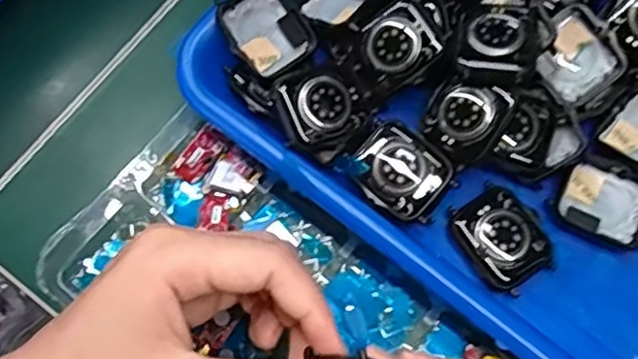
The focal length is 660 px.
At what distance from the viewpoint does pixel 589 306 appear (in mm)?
299

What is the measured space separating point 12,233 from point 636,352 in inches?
11.75

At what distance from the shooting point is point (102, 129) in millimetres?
326

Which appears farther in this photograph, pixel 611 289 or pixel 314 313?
pixel 611 289

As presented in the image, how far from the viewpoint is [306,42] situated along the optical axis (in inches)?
12.29

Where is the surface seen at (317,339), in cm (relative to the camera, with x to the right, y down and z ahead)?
(0.0, 5.4, 22.2)

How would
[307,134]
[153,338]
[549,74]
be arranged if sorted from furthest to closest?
[549,74], [307,134], [153,338]

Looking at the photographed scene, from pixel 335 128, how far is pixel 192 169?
7.6 centimetres

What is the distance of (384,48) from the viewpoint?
0.297 metres

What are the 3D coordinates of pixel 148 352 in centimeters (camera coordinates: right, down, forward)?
(-5.5, 5.6, 21.1)

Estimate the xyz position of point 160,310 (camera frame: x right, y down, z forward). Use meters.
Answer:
(-0.051, 0.042, 0.212)

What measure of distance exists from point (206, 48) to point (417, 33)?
9.7 centimetres

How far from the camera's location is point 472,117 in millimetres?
289

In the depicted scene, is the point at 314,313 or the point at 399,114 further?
the point at 399,114

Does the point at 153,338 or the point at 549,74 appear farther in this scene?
the point at 549,74

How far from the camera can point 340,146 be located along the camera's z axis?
11.60 inches

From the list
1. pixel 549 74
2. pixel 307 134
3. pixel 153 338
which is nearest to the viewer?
pixel 153 338

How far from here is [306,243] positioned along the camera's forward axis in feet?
1.021

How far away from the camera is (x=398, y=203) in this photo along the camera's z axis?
0.941 ft

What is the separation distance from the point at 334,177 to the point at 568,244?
113 millimetres

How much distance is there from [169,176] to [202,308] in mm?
82

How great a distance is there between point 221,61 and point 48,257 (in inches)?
4.78

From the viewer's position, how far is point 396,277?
30.3cm
